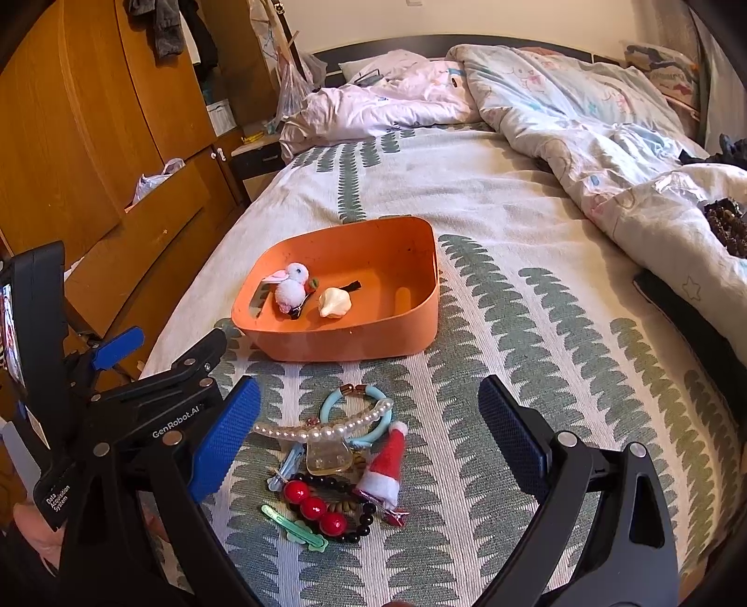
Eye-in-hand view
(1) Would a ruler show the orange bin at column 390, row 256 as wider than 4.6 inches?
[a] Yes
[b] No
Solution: [a]
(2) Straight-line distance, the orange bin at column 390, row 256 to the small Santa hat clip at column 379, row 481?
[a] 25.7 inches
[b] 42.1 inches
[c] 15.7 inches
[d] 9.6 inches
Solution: [d]
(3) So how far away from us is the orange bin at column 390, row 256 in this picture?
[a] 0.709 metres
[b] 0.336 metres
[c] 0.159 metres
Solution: [b]
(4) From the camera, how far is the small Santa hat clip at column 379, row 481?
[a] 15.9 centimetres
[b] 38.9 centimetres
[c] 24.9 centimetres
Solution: [a]
